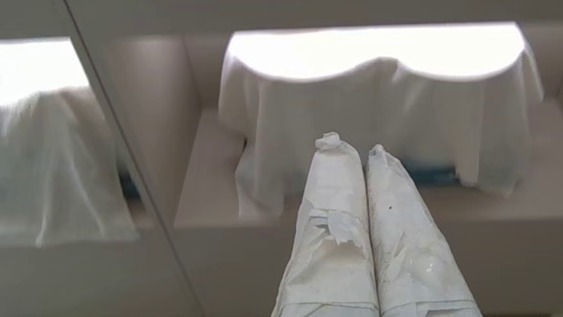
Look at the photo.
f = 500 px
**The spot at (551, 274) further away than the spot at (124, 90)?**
yes

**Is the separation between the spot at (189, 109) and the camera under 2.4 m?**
yes

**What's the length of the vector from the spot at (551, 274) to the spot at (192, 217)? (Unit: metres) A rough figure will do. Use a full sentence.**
The straight-line distance between the spot at (551, 274) and the spot at (192, 217) is 0.75 m.

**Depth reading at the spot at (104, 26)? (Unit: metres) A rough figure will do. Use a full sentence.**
In camera coordinates, the spot at (104, 26) has a depth of 0.65 m.

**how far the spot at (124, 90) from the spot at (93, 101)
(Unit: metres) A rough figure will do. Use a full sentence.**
Measured point to point, the spot at (124, 90) and the spot at (93, 101) are 0.17 m apart.

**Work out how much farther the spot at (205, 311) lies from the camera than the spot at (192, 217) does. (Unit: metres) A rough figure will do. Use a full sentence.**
Along the optical axis, the spot at (205, 311) lies beyond the spot at (192, 217) by 0.21 m.

